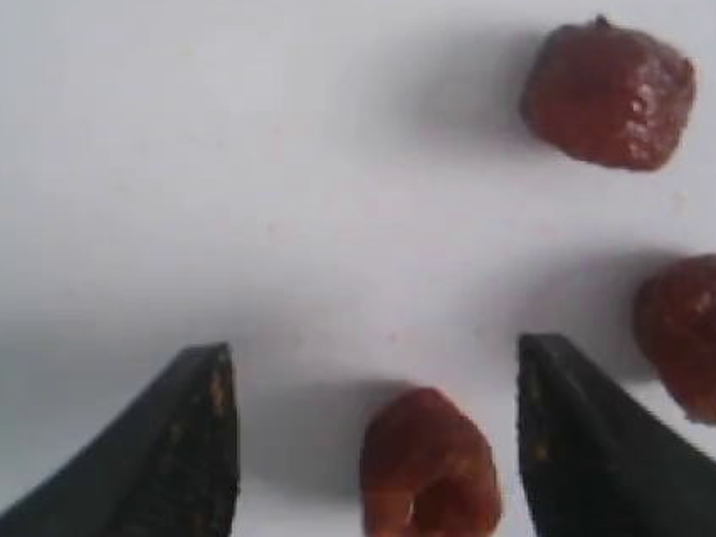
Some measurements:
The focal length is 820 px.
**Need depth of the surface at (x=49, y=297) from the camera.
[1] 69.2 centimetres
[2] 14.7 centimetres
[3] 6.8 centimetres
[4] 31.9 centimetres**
2

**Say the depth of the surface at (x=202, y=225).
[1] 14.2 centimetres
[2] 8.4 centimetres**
1

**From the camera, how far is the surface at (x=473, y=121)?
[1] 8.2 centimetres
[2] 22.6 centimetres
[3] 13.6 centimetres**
3

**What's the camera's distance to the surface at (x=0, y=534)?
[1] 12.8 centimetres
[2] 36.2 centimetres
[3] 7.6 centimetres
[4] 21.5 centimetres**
3

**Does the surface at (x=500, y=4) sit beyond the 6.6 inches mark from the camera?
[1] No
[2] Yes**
1

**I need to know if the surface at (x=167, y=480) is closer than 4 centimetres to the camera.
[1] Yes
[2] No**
2

